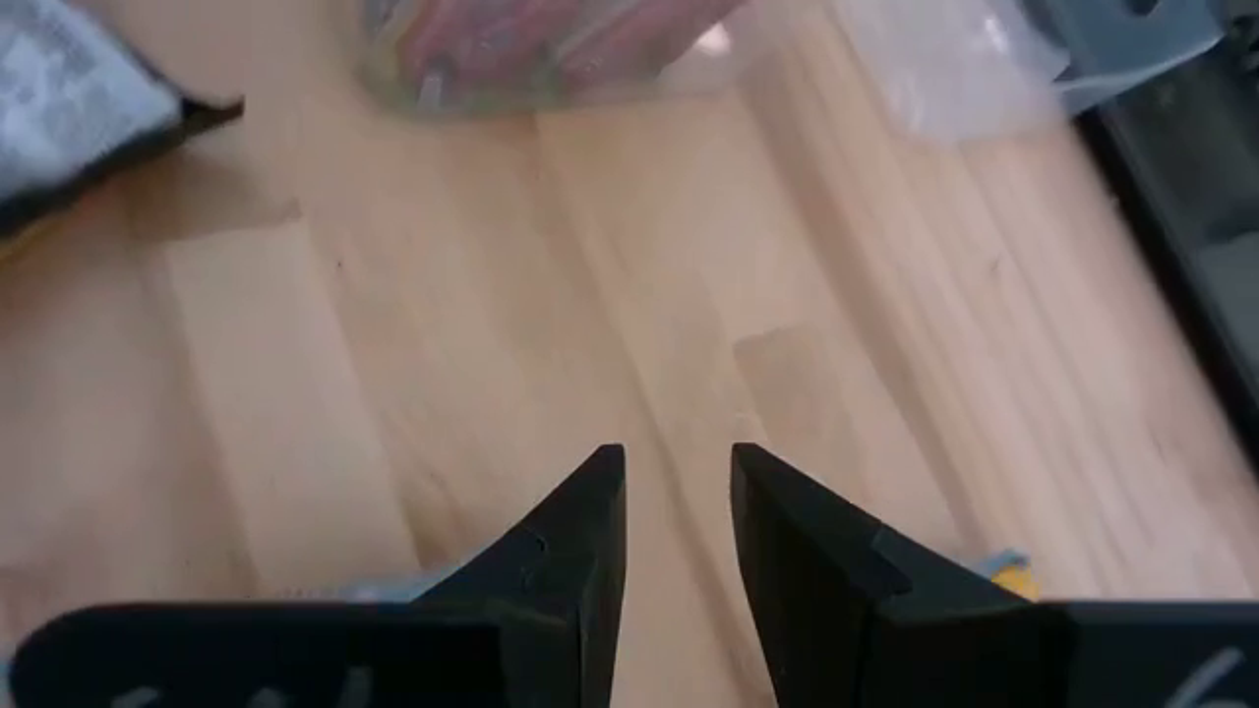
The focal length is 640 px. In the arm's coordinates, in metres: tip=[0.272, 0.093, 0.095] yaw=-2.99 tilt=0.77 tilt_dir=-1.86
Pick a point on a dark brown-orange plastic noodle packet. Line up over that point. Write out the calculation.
Dark brown-orange plastic noodle packet: at (99, 117)
Spot straight below the gripper: (529, 518)
Gap right in the image ~ -0.125 m
Gap up in the image ~ 0.093 m
Image right, in the arm's axes = (cos(yaw), sin(yaw)) = (cos(-2.99), sin(-2.99)) = (-0.989, -0.151)
Image up, in the arm's axes = (-sin(yaw), cos(yaw)) = (0.151, -0.989)
Move = gap right * image right + gap up * image up = -0.125 * (-0.989, -0.151) + 0.093 * (0.151, -0.989) = (0.138, -0.073) m
Target = tip + move = (0.272, 0.093) + (0.138, -0.073) = (0.410, 0.020) m
Distance to move = sqrt(0.138**2 + (-0.073)**2) = 0.156 m
Lined up to begin with (within 0.02 m)? 0.156 >= 0.02, so no
